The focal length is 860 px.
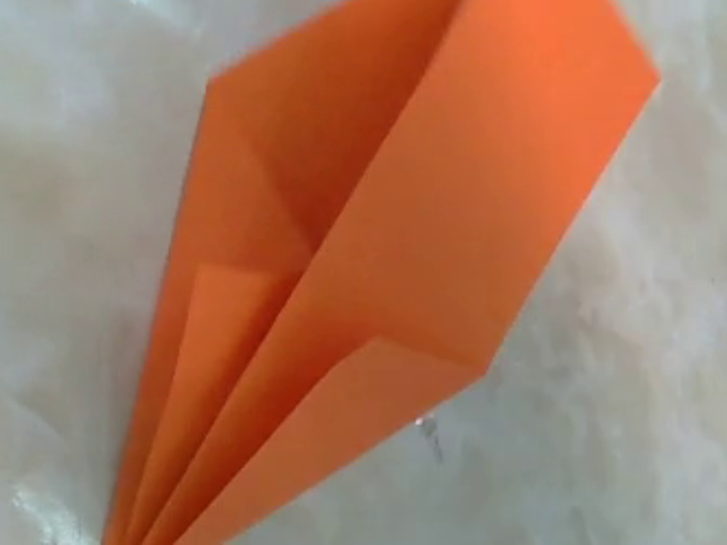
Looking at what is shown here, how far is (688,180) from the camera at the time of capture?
31.5cm

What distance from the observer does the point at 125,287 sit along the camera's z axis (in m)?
0.20

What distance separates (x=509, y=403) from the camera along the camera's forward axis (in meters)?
0.27

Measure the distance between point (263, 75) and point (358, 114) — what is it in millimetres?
29

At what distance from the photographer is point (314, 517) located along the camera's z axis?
228 millimetres

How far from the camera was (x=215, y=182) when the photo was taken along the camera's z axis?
0.21 m

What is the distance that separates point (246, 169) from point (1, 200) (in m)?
0.06

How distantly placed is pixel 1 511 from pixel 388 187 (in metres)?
0.11

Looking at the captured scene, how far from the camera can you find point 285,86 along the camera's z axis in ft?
0.72

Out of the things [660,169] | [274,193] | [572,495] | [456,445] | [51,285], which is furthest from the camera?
[660,169]

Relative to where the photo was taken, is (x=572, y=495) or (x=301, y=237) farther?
(x=572, y=495)

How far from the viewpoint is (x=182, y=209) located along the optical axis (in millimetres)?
205

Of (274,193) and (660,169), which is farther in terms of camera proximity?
(660,169)

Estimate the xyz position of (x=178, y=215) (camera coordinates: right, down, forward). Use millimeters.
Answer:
(-45, -14, 205)

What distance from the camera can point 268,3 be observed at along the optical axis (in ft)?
0.71

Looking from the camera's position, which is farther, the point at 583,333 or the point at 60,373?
the point at 583,333

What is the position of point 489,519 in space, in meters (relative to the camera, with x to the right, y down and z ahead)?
(0.038, 0.075, 0.264)

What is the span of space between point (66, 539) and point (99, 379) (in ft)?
0.12

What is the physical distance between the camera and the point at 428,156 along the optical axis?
0.640 feet

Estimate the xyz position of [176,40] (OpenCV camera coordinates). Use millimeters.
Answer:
(-45, -55, 203)

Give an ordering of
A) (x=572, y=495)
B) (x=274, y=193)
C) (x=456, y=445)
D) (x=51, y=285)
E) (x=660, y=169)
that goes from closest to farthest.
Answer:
(x=51, y=285) → (x=274, y=193) → (x=456, y=445) → (x=572, y=495) → (x=660, y=169)

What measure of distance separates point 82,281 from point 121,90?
0.04 meters
